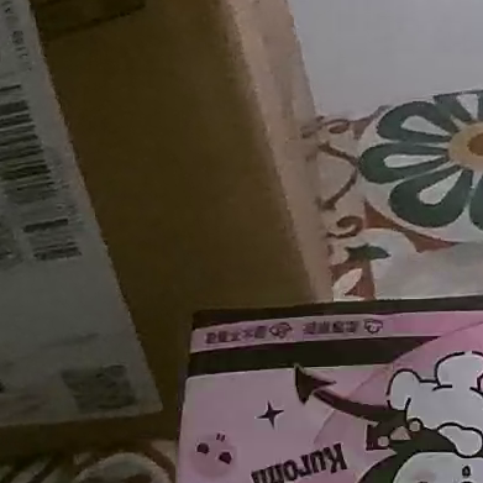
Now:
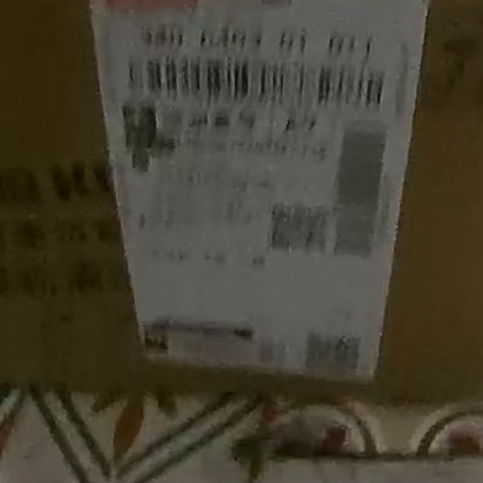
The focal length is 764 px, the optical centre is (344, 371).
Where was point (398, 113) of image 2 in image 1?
[24, 59]
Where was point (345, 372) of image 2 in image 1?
[124, 408]
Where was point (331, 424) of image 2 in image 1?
[132, 473]
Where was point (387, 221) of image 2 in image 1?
[75, 205]
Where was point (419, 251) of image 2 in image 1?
[132, 234]
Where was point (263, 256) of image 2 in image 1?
out of view
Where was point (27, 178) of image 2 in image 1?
out of view
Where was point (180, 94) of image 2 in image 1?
out of view
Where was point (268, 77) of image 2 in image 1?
out of view
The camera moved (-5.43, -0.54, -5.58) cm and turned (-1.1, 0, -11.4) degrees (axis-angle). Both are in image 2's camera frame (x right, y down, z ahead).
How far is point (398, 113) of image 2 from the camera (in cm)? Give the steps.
In image 1: (24, 59)
Lens distortion: too large to triangulate
Depth by eye ~ 16.6 cm
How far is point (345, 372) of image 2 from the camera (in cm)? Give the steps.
In image 1: (124, 408)
Lens distortion: too large to triangulate
Depth by eye ~ 23.9 cm
